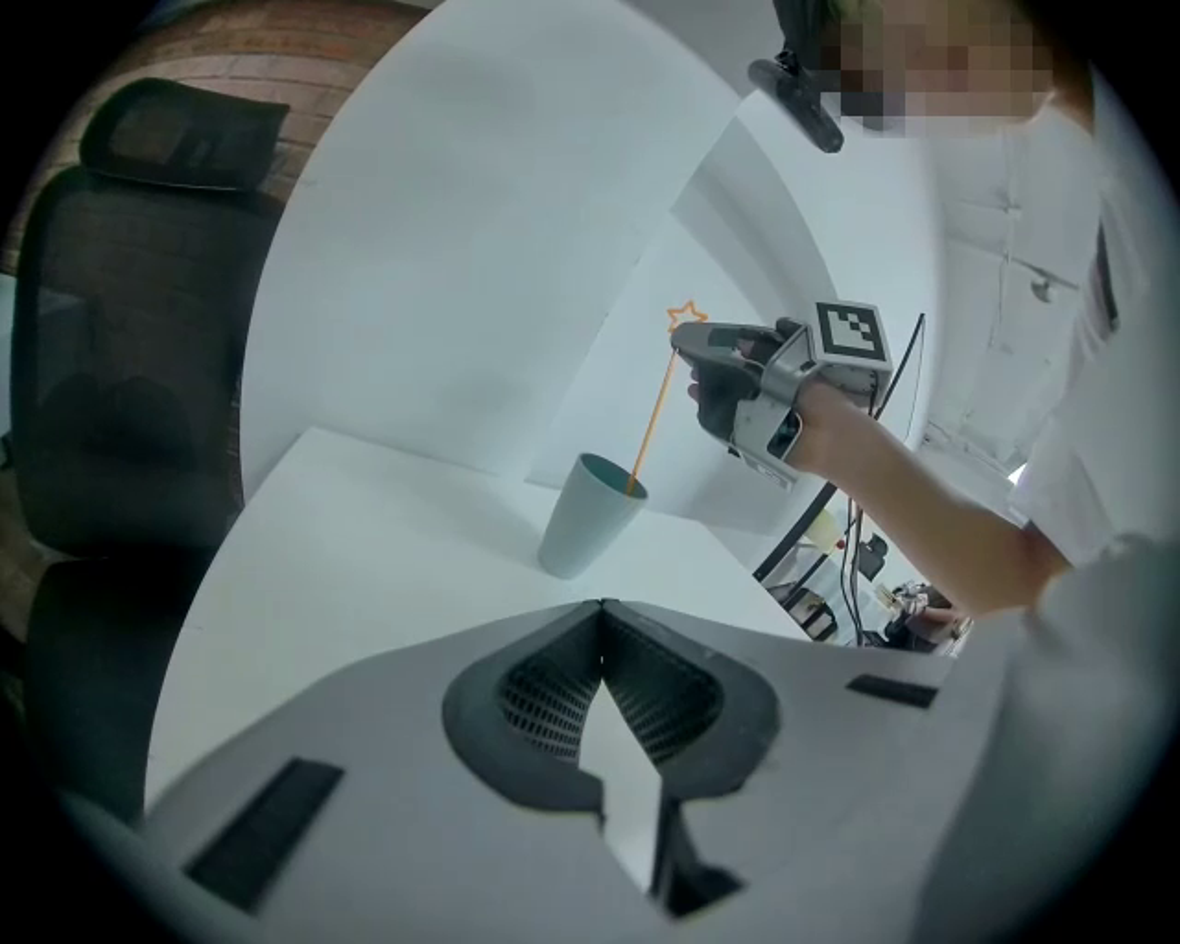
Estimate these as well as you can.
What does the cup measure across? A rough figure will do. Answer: ~0.06 m
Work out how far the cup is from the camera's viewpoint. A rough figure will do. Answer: ~0.24 m
